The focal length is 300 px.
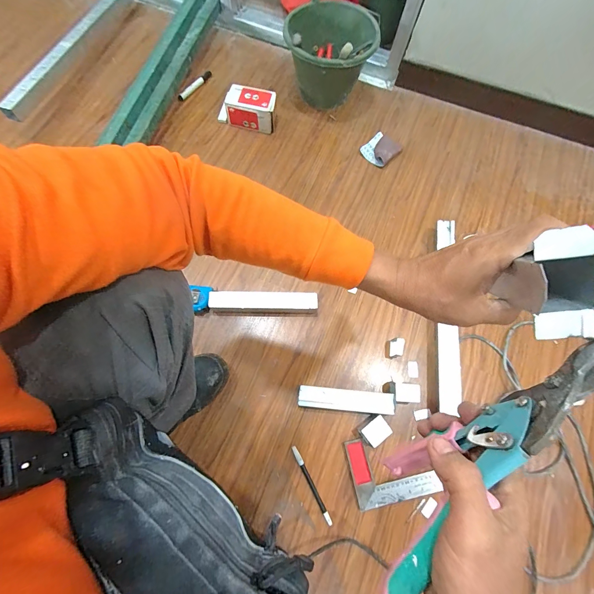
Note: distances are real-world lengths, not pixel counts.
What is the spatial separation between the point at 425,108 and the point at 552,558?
3.465 feet

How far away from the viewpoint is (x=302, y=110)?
2.963ft

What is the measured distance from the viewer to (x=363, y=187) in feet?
2.69

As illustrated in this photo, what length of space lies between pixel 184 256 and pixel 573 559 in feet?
2.75

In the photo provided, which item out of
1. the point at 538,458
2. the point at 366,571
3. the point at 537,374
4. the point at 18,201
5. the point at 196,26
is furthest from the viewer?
the point at 196,26

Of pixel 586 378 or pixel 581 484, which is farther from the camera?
pixel 581 484

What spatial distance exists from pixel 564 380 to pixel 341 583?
1.869 feet

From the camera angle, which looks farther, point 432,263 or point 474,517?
point 432,263

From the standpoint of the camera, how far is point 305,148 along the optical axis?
2.821 ft

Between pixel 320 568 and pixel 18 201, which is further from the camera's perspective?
pixel 320 568

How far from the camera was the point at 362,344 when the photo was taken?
0.68m

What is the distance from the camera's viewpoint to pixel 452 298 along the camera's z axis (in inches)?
10.22

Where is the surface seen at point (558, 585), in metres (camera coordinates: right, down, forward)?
(0.471, 0.521, 0.537)

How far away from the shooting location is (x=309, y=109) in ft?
2.95

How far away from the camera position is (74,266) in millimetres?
182

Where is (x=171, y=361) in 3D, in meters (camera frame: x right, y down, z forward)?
(-0.120, 0.062, 0.285)

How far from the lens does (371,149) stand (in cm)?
85.4

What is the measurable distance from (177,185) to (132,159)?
0.118ft

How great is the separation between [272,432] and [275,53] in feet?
3.71

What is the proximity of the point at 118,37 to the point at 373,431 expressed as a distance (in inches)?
50.80

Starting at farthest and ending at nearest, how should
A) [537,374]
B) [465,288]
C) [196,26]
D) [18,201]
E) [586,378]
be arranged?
1. [196,26]
2. [537,374]
3. [465,288]
4. [586,378]
5. [18,201]

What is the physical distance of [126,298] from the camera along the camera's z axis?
0.22 meters

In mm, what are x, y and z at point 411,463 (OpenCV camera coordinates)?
(116, 169, 302)
